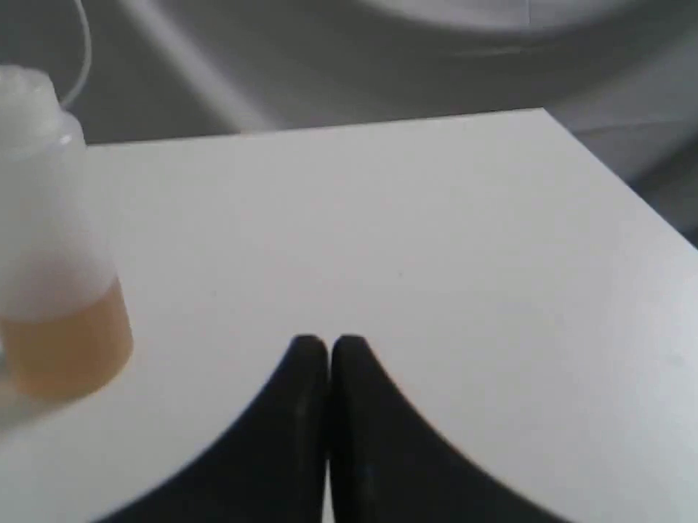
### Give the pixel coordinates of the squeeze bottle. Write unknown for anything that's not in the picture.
(31, 240)

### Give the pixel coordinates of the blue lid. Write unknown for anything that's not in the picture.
unknown

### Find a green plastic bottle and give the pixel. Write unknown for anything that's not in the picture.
unknown

